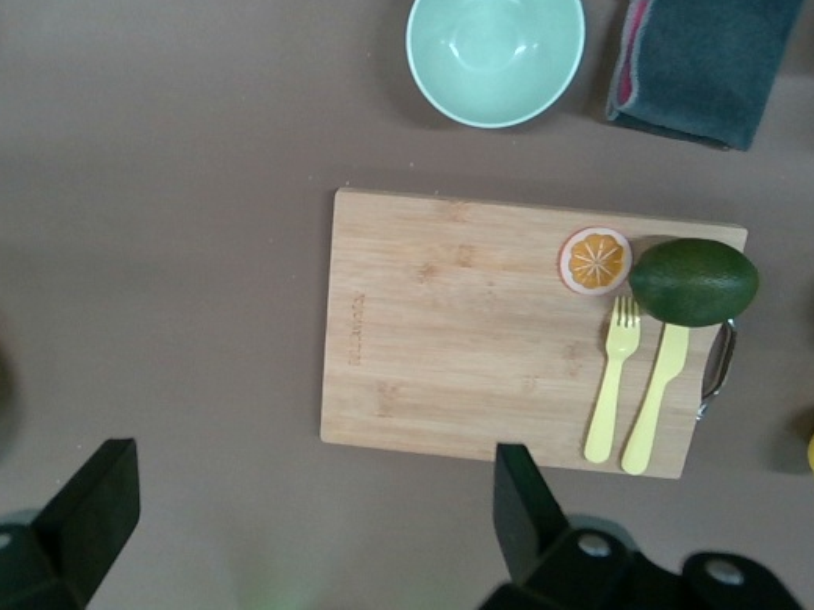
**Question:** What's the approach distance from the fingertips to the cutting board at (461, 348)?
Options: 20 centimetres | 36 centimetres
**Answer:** 36 centimetres

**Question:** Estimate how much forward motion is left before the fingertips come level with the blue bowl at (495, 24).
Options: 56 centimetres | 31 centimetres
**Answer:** 31 centimetres

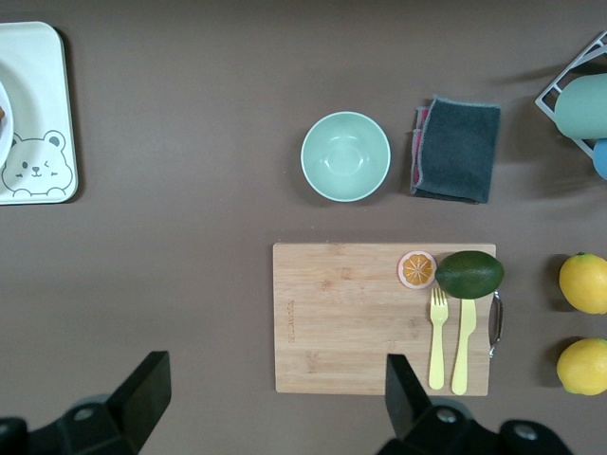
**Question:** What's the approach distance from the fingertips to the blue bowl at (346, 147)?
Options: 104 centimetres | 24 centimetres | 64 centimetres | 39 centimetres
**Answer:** 39 centimetres

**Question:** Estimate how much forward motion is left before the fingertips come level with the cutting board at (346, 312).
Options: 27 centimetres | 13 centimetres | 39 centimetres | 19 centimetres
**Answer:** 39 centimetres

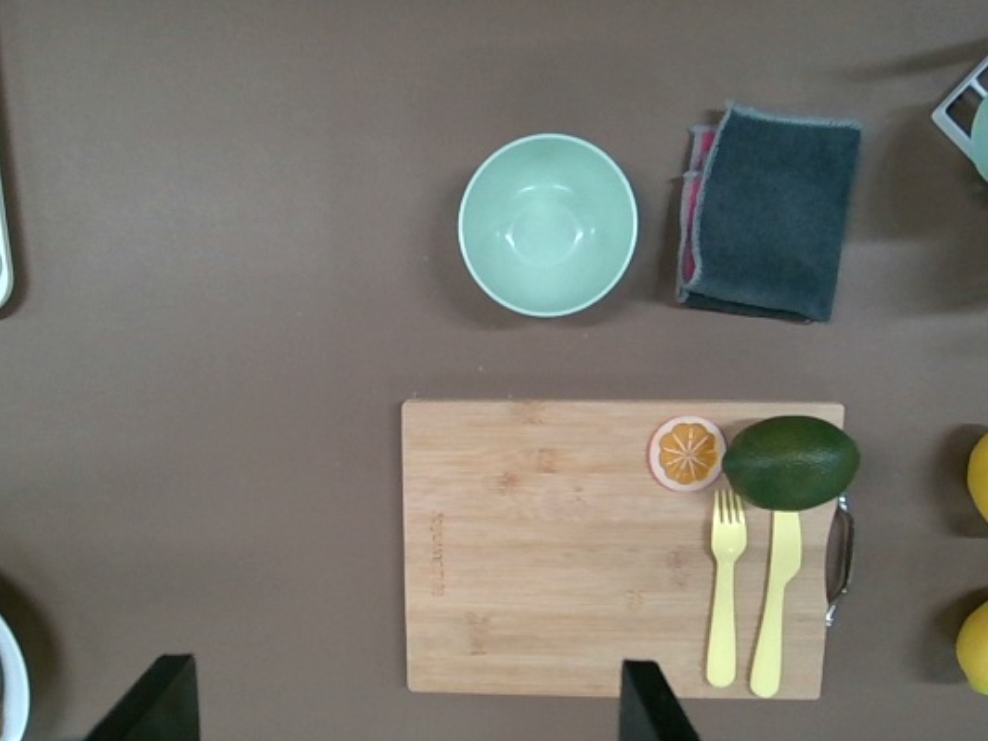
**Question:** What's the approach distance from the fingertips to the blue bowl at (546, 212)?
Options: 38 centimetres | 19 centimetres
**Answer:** 38 centimetres

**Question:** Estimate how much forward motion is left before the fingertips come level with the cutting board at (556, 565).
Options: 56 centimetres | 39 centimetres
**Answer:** 39 centimetres

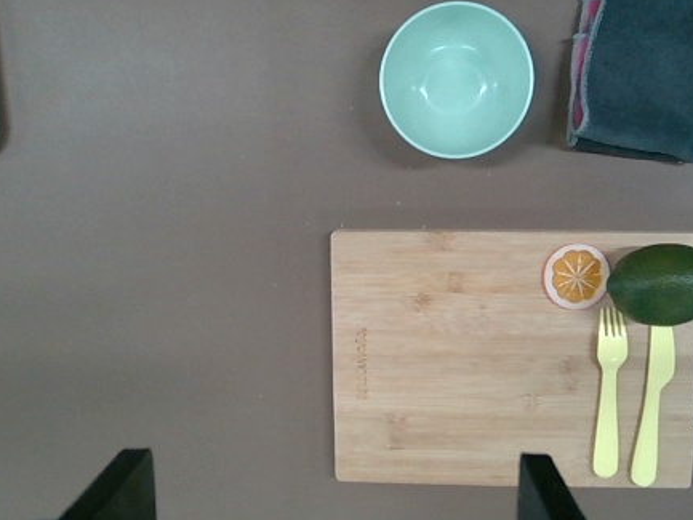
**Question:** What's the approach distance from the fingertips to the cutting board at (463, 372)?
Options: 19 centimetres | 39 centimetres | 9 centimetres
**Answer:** 39 centimetres

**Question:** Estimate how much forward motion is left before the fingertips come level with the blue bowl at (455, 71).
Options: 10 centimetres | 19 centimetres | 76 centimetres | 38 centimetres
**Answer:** 38 centimetres

